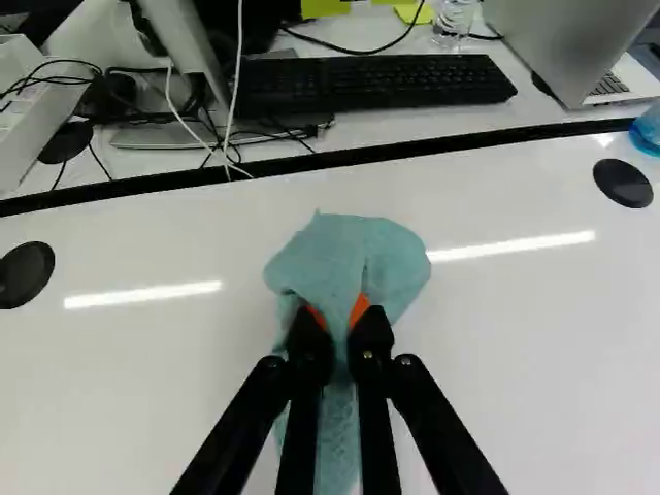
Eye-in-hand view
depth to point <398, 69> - 39.7 cm.
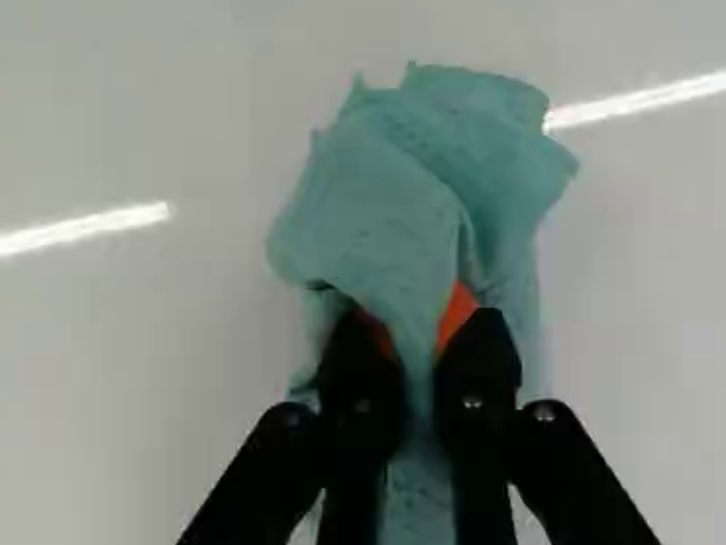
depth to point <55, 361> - 26.2 cm.
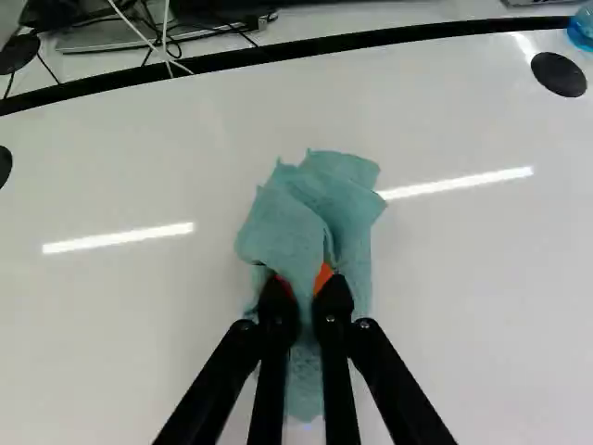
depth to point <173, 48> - 31.7 cm.
